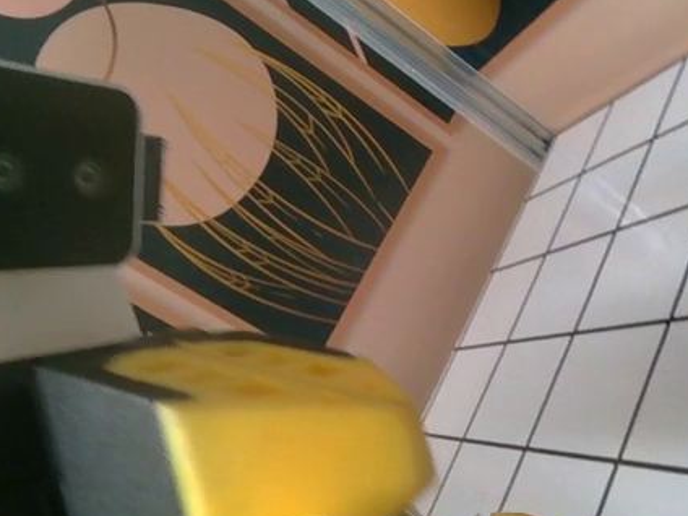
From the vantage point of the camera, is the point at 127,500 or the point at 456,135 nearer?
the point at 127,500

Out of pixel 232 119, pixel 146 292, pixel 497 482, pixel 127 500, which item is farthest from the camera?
pixel 232 119

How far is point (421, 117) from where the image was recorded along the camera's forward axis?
2.691ft

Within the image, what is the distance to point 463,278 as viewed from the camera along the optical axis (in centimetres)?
75.9

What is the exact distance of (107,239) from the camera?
0.505 ft

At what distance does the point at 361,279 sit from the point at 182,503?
658mm

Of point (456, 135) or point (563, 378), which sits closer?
point (563, 378)

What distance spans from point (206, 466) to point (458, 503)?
0.451m

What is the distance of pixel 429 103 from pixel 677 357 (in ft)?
1.745

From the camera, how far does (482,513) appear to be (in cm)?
46.1

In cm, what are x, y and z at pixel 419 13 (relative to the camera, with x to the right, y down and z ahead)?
(9.1, -29.0, 78.4)

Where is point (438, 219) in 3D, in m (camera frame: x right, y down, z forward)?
(0.118, -0.047, 0.794)

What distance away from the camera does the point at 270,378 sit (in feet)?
0.370

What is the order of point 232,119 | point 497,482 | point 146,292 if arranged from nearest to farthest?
1. point 497,482
2. point 146,292
3. point 232,119

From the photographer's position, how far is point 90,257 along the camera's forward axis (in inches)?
5.95

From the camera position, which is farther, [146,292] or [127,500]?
[146,292]

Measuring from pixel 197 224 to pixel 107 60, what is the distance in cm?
19.4

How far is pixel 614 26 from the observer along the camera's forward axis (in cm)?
64.9

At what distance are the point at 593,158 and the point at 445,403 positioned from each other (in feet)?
0.955

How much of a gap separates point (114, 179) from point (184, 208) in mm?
572

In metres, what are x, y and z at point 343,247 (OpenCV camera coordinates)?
(0.000, -0.011, 0.756)

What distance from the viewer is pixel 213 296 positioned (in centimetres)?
70.2

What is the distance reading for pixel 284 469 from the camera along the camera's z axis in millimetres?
96
